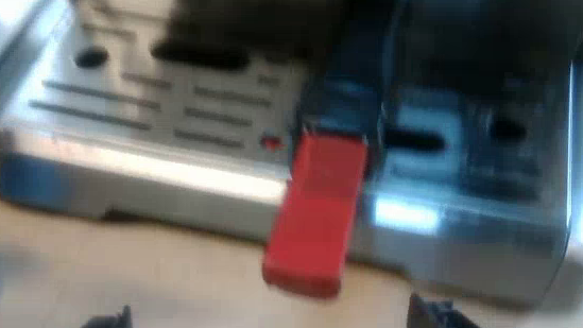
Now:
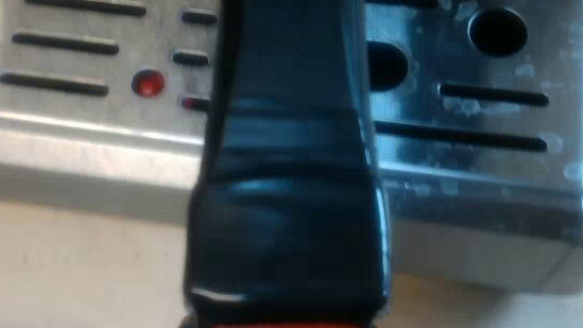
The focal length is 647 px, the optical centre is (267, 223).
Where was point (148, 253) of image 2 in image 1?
[228, 290]
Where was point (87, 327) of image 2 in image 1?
out of view
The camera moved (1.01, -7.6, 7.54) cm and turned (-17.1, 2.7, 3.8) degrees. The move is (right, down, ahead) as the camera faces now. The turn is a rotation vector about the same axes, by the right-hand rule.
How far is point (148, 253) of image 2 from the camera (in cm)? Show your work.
Same point in image 1: (228, 290)
Lens distortion: small
Without the rotation = (228, 290) rotated by (17.1, -2.7, -3.8) degrees = (194, 99)
Shift in y = 99 - 253 = -154 px
Pixels from centre = 99 - 223 = -124 px
Depth = (focal length * move down - pixels from centre * move ahead) / shift = (647 * (-7.6) - (-124) * 7.54) / (-154) = (-4917.2 - (-934.96)) / (-154) = -3982.24 / (-154) = 25.9 cm
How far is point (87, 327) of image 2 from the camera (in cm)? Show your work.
Same point in image 1: out of view, so can't triangulate
Estimated depth: about 25.1 cm
